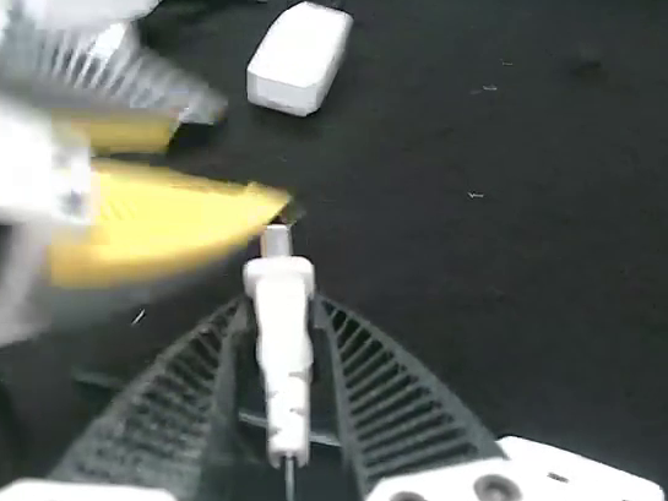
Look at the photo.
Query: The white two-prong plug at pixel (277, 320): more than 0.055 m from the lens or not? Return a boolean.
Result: true
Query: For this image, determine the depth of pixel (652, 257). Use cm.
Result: Approximately 23.1 cm.
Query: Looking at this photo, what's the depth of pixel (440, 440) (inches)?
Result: 3.5 in, roughly.
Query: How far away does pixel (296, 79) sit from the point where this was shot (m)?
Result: Somewhere near 0.233 m.
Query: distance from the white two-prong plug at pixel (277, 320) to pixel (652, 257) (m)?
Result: The distance is about 0.181 m.
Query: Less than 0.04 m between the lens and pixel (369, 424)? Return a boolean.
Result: false
